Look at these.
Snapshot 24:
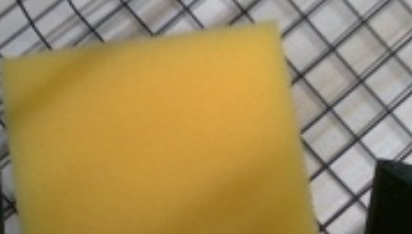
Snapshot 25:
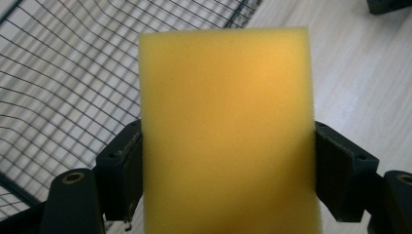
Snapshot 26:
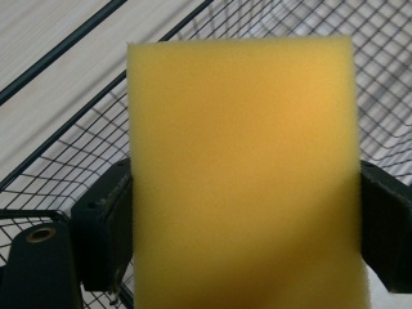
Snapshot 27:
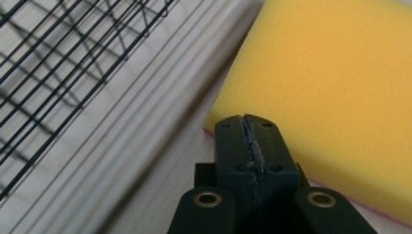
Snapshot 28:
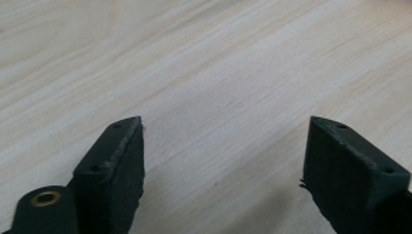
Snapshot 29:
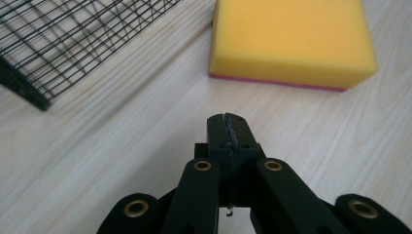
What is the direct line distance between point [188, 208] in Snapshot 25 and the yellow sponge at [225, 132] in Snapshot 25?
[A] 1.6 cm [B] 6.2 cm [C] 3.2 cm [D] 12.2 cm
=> C
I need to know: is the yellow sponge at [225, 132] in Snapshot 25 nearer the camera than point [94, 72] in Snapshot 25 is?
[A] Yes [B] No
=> A
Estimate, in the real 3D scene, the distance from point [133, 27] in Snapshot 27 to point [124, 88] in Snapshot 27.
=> 2.8 cm
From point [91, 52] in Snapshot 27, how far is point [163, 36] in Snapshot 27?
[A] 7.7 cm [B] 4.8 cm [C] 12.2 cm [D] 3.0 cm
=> D
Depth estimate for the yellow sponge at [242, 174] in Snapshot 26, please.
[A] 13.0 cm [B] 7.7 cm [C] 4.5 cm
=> B
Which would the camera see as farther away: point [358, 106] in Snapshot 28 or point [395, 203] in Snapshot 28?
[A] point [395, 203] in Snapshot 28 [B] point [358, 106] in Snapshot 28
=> B
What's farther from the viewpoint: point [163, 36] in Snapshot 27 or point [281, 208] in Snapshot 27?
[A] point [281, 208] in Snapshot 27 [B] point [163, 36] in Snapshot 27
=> B
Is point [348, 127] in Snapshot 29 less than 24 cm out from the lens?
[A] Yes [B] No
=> A
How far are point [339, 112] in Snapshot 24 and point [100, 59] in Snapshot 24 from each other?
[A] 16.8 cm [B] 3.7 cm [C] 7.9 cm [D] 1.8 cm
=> C
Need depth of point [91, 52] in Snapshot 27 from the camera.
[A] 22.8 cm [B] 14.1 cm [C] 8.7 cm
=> B
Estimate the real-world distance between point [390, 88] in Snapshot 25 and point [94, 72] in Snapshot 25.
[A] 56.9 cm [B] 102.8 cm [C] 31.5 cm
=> C
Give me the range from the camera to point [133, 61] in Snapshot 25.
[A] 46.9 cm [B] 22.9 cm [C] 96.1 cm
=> B
